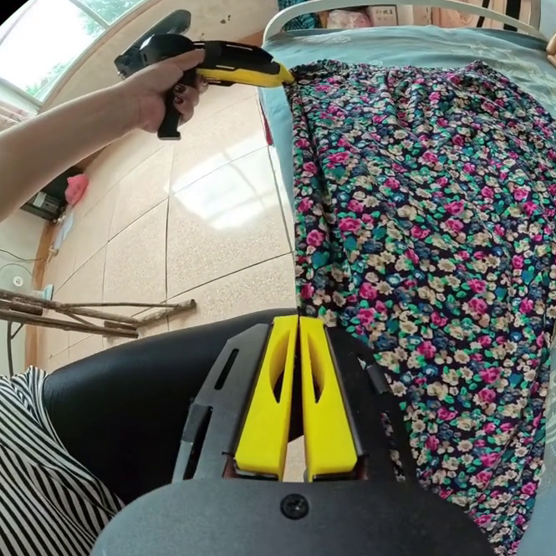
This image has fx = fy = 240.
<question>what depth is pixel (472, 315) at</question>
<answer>16.7 centimetres.</answer>
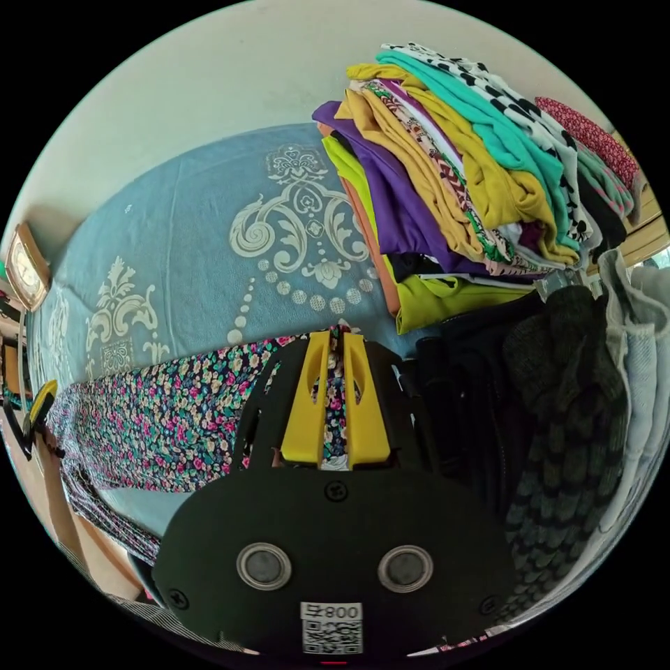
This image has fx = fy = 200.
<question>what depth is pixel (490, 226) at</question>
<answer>10.8 centimetres.</answer>
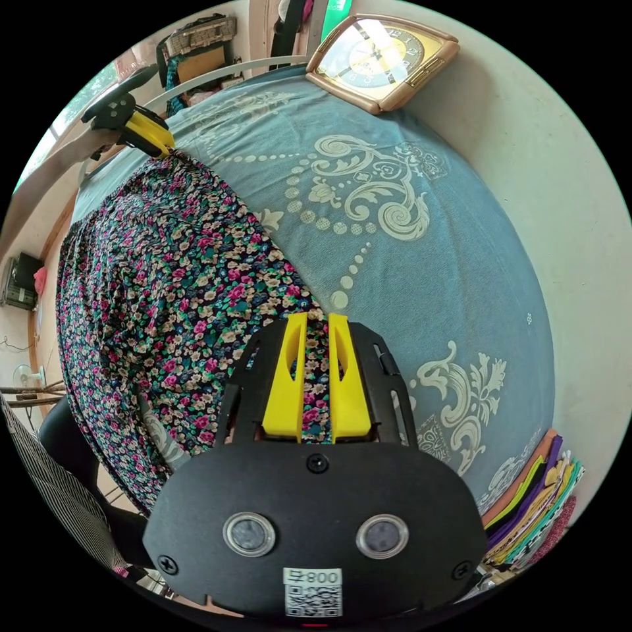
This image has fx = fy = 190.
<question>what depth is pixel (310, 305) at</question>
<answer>20.7 centimetres.</answer>
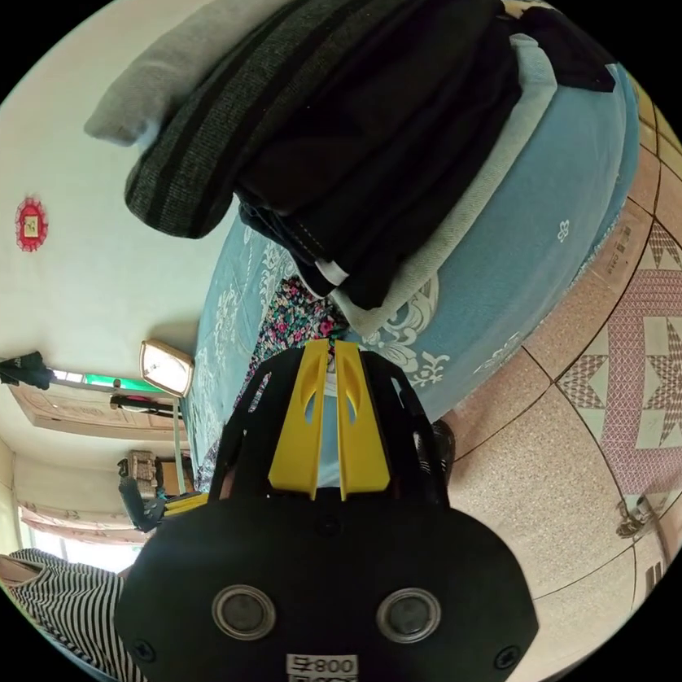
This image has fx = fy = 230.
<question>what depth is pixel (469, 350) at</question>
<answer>25.5 centimetres.</answer>
